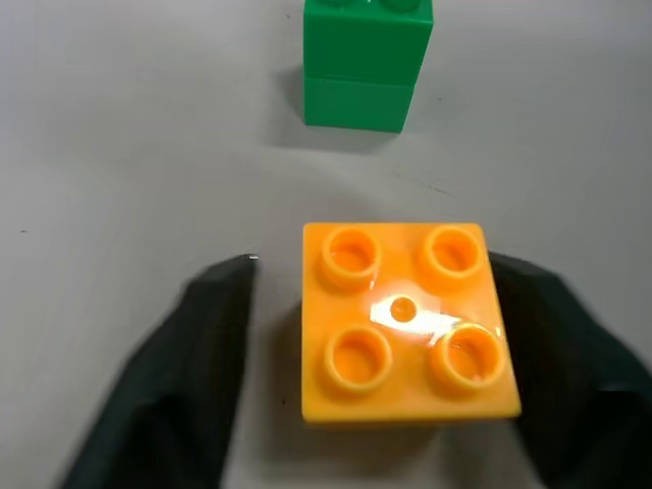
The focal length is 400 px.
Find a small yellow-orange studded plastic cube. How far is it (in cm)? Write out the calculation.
Pixel: (403, 338)
Edge pixels: (303, 323), (501, 323)
Span in pixels = 501 - 303 = 198 px
Actual span ≈ 3.7 cm
Depth = focal length * actual span / span in pixels = 400 * 3.7 / 198 = 7.5 cm
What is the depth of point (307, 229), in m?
0.082
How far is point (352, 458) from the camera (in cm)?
8.2
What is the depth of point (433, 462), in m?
0.082
